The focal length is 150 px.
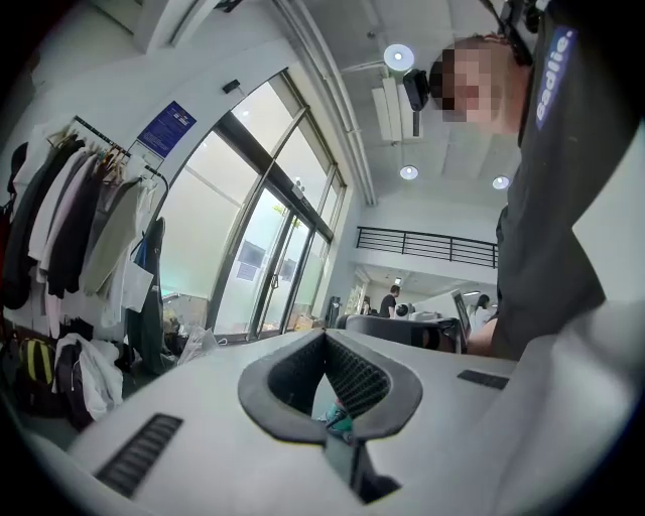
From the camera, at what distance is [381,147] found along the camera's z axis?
4.003 meters

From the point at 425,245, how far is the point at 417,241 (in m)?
0.280

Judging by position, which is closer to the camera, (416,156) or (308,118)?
(308,118)

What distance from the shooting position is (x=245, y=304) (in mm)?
2070

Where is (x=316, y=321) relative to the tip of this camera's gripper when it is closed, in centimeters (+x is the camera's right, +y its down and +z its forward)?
(-13.0, 137.0, 299.0)

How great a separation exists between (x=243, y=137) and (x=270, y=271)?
6.496ft

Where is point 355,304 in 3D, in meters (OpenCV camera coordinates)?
(1.395, 2.124, 6.290)

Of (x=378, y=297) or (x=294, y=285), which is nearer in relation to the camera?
(x=294, y=285)

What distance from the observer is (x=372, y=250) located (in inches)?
186.31

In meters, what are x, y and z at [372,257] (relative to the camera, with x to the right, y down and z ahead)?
(1.561, 0.065, 4.665)

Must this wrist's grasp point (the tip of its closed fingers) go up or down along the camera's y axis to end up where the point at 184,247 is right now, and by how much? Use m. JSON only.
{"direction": "up", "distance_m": 0.138}

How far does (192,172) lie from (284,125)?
1815mm

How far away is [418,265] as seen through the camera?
411.4cm

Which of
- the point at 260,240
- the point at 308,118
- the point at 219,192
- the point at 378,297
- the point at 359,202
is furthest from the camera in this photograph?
the point at 378,297

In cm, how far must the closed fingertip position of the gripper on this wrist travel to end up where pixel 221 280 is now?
202.2

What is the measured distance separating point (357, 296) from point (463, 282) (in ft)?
13.099

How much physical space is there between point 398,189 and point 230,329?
6.347 meters

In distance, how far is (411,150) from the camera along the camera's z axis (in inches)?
153.71

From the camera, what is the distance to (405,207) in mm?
4849

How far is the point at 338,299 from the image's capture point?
169.36 inches

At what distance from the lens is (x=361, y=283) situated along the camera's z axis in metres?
6.551

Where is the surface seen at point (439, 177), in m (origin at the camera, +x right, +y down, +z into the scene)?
(4.331, -2.873, 4.471)

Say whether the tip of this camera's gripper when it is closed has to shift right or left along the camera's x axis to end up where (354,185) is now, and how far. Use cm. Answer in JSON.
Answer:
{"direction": "right", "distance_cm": 98.1}

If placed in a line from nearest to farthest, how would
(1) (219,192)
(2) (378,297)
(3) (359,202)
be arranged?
(1) (219,192) < (3) (359,202) < (2) (378,297)

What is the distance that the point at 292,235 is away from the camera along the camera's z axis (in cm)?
282.1

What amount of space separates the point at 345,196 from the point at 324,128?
203.5 cm

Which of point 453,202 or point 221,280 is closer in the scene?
point 221,280
